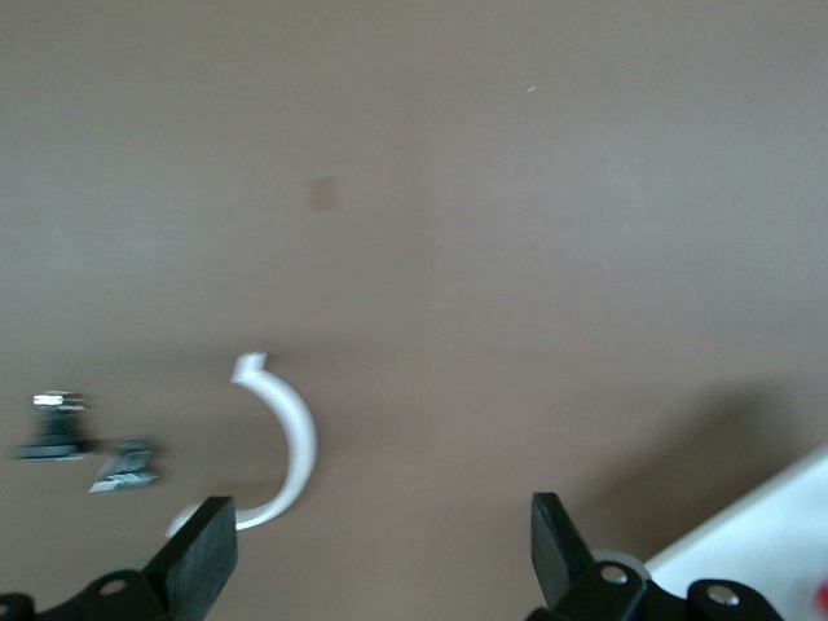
> The curved strip at pixel (290, 434), left of the hand or right of it? Answer in a sentence.
In this image, the curved strip at pixel (290, 434) sits on the gripper's left.
> From the tips of the fingers, how far forward along the approach axis is the curved strip at pixel (290, 434)? Round it. Answer in a sentence.
The along-axis distance from the fingertips to the curved strip at pixel (290, 434) works out to 13 inches.
